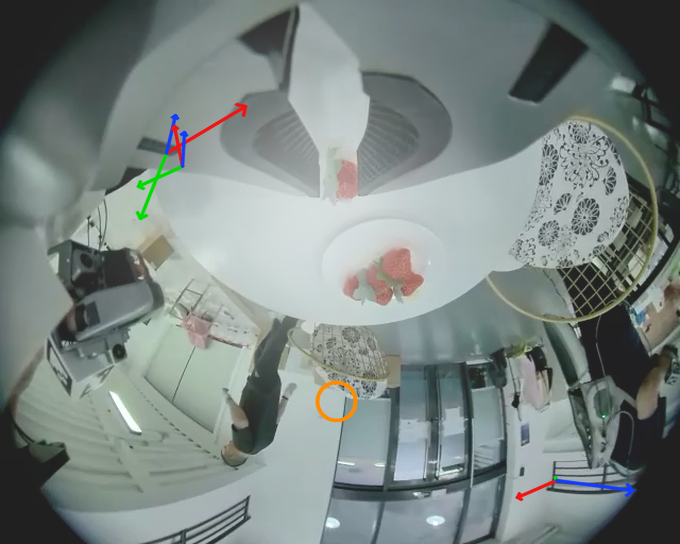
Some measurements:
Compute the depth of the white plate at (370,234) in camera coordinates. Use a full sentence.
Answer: Looking through the camera, the white plate at (370,234) is about 0.16 m away.
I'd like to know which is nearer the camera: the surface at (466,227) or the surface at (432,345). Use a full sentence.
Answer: The surface at (466,227) and the surface at (432,345) differ in depth, and the closer of them is the surface at (466,227).
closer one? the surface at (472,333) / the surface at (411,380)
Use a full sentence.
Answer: Looking at the surface at (472,333) and the surface at (411,380), the camera sits closer to the surface at (472,333).
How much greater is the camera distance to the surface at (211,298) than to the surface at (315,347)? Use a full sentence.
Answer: The extra depth of the surface at (211,298) over the surface at (315,347) is 2.04 m.
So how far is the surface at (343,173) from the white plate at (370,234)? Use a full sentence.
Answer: The estimated distance from the white plate at (370,234) to the surface at (343,173) is 0.06 m.
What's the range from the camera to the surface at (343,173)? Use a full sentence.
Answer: Measured from the camera, the surface at (343,173) is 0.12 m away.
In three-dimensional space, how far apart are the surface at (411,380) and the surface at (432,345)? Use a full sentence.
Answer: Measured point to point, the surface at (411,380) and the surface at (432,345) are 1.13 m apart.
